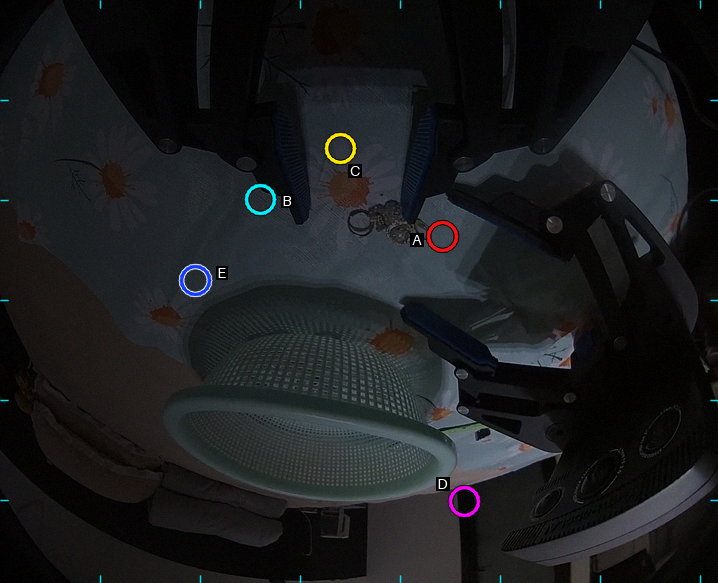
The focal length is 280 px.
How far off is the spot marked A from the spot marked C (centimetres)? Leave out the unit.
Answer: 6.6
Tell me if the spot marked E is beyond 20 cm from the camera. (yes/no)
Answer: no
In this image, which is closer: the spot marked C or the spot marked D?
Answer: spot marked C
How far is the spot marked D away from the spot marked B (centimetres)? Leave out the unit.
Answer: 205.2
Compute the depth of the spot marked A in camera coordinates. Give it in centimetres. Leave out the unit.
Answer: 13.4
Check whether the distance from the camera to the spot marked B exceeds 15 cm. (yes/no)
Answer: no
